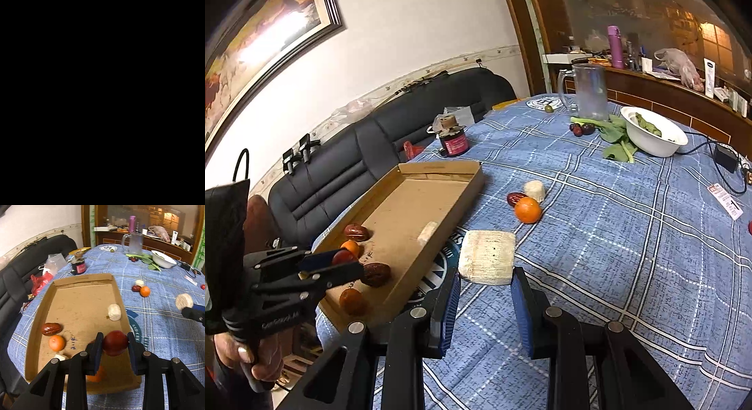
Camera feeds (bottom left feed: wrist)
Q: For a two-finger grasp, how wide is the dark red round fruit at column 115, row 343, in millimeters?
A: Around 27 mm
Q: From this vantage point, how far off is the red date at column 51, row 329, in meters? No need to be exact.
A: Around 0.17 m
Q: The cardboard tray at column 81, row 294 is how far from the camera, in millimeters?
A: Around 280 mm
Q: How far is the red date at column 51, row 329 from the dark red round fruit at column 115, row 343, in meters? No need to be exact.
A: Around 0.15 m
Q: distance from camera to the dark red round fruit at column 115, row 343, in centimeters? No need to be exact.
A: Around 10 cm
